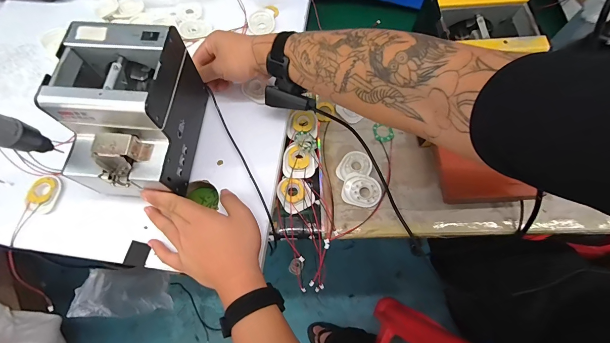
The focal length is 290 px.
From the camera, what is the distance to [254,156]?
46.3 centimetres

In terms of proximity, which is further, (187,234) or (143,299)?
(143,299)

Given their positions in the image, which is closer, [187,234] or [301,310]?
[187,234]

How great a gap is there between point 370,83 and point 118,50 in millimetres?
297

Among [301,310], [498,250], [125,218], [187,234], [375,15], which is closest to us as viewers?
[187,234]

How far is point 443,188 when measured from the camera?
0.438 meters

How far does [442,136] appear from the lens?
26.8cm

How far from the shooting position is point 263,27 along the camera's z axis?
21.76 inches

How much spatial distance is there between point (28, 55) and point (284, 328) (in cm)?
63.7

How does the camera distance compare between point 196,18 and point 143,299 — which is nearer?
point 196,18

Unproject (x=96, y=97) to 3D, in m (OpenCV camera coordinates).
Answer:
(-0.225, -0.079, 0.316)

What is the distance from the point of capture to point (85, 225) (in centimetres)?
41.4

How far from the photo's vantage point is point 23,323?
0.758m

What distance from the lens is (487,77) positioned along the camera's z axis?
0.224m

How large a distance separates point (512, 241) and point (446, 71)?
15.99 inches

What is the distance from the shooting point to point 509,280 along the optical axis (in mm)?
505

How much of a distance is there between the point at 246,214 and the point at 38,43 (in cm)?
52.9

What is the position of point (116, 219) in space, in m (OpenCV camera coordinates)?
(-0.271, 0.070, 0.417)

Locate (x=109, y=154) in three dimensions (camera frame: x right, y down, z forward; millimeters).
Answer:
(-227, -19, 339)

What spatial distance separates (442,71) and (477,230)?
273 millimetres

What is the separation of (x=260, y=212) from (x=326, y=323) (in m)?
0.757

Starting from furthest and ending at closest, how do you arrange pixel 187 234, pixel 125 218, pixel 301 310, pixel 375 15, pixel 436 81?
1. pixel 301 310
2. pixel 375 15
3. pixel 125 218
4. pixel 187 234
5. pixel 436 81

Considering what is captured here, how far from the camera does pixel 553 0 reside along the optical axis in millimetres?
603
